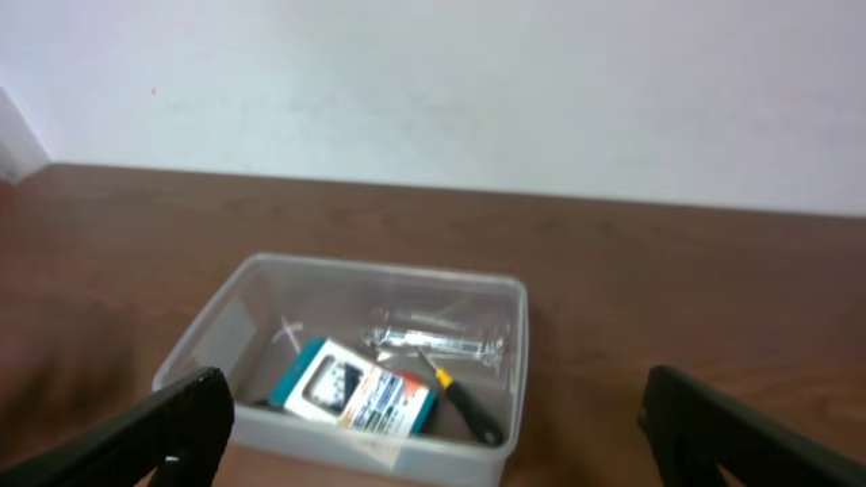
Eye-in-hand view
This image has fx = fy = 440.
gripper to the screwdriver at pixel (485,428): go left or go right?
Right, no doubt.
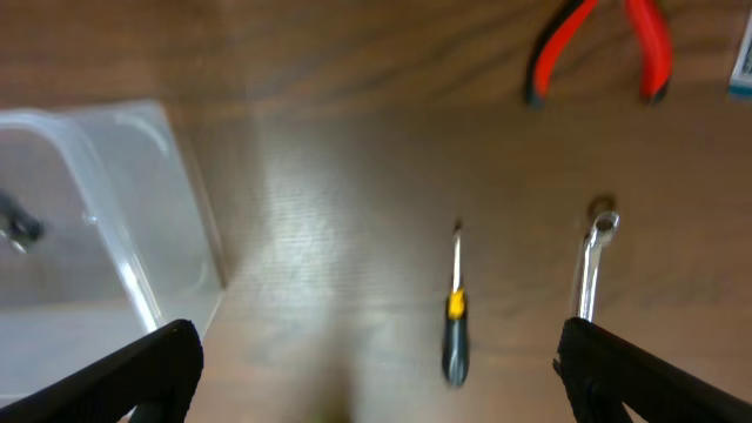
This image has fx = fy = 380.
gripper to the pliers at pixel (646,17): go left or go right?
Right, no doubt.
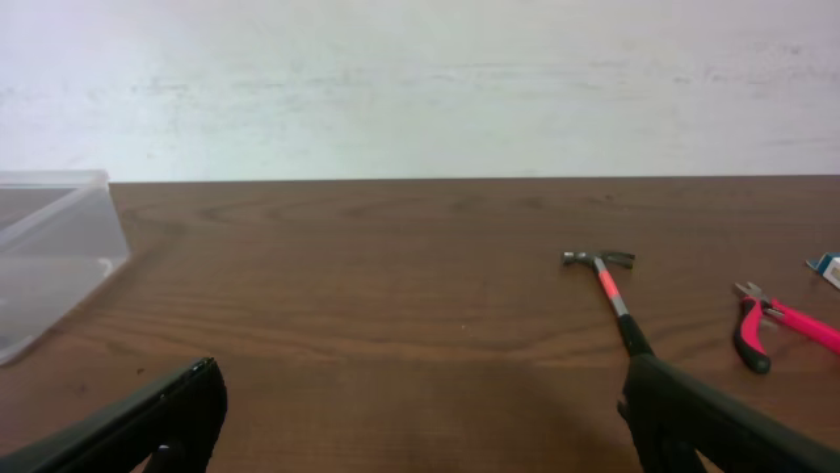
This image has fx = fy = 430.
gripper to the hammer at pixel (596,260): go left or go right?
Right, no doubt.
